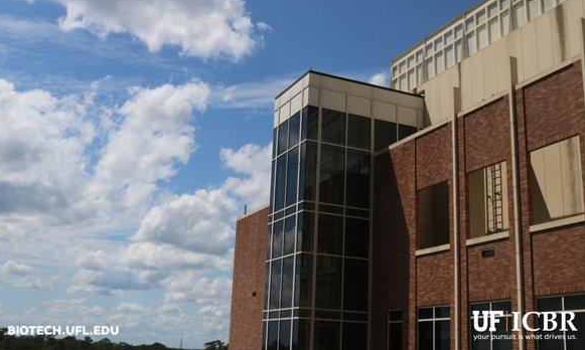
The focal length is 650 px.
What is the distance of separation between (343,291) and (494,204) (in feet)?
26.4

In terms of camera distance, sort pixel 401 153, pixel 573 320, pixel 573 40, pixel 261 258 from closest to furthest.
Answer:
1. pixel 573 320
2. pixel 573 40
3. pixel 401 153
4. pixel 261 258

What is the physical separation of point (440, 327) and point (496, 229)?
4414mm

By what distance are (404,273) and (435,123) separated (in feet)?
22.8

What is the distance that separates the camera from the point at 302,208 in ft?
97.8

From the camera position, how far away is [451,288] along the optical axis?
25180 millimetres

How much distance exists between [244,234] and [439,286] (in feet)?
64.0

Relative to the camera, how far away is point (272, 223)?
3282 centimetres

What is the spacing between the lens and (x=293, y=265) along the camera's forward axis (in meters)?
29.8

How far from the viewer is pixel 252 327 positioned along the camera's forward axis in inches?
1536

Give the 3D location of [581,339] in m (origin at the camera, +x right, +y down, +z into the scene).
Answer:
(8.72, 4.97, 19.60)

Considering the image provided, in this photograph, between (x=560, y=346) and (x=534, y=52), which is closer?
(x=560, y=346)

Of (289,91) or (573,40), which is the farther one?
(289,91)

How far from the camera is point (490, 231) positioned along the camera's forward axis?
25.9 metres

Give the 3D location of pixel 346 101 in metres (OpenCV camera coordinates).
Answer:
(2.66, -3.61, 31.74)

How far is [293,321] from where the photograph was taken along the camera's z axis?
2877 cm

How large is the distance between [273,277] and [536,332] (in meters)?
13.9

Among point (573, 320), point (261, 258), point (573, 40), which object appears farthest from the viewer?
point (261, 258)

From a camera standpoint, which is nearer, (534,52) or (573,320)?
(573,320)

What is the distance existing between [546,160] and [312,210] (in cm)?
1050

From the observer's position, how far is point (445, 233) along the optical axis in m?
28.7

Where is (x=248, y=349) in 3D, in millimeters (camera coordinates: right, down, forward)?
(-2645, 10436, 38914)

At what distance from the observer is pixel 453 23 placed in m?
34.1
